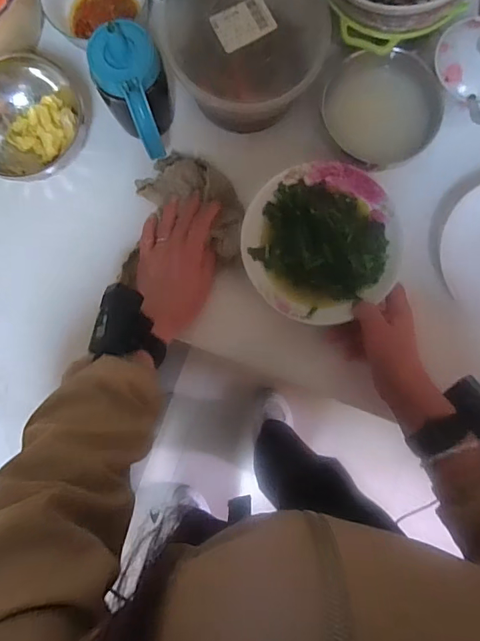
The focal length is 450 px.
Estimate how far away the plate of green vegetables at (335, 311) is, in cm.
50.9
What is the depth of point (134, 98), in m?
0.447
